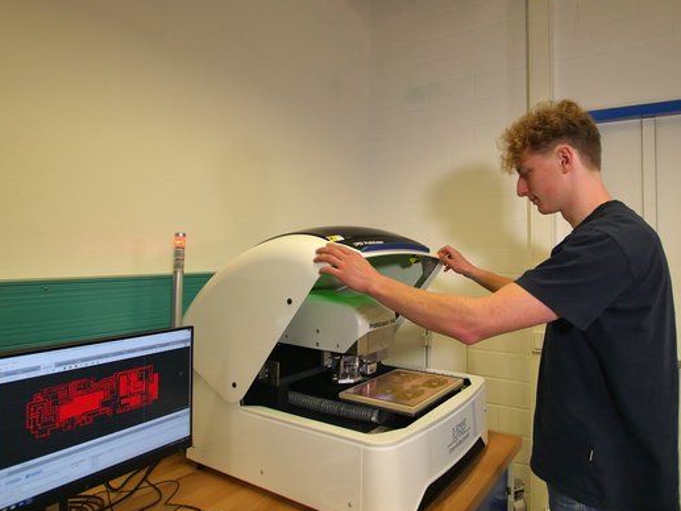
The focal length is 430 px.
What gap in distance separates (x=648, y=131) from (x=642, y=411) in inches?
48.9

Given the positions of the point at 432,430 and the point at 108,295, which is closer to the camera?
the point at 432,430

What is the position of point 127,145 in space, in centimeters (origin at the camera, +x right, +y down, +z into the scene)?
(-62, -34, 146)

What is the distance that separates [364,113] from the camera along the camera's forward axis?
2.35 metres

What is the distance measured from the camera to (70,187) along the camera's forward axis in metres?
1.35

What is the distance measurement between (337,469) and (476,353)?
1.18 meters

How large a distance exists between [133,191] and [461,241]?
1.33 m

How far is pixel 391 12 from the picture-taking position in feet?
7.54

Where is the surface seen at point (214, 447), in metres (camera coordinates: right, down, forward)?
(-0.32, 0.51, 1.23)

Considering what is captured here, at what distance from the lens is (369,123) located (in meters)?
2.37

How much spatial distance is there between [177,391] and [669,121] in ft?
6.41

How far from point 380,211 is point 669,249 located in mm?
1375

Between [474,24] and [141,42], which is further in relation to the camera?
[474,24]

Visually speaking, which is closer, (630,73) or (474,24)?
(630,73)

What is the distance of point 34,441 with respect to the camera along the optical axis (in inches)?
35.4

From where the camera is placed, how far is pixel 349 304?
41.3 inches

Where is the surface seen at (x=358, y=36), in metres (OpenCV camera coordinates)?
(0.12, -1.18, 2.32)

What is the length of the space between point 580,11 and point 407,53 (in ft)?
2.82

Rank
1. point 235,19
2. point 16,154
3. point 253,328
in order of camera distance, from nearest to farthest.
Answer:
point 253,328 → point 16,154 → point 235,19

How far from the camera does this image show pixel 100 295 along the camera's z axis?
4.40ft

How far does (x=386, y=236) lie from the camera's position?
1.14 meters

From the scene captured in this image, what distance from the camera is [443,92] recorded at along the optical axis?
2080 millimetres

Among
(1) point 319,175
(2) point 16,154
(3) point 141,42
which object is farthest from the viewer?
(1) point 319,175
